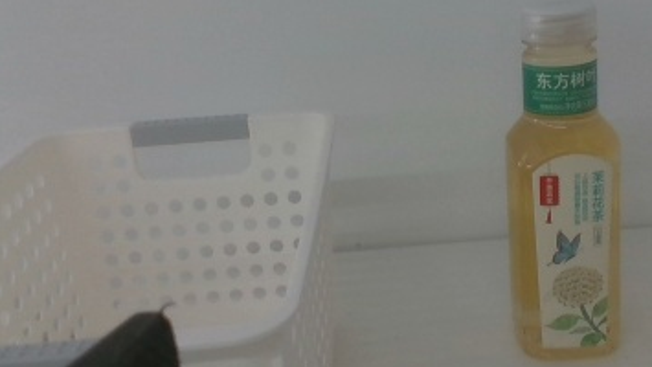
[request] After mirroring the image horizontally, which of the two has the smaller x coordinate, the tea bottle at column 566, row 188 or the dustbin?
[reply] The tea bottle.
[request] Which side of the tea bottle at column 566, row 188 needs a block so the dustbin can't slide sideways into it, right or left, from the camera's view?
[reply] Left.
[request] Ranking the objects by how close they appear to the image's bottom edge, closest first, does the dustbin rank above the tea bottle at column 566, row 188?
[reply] Yes.
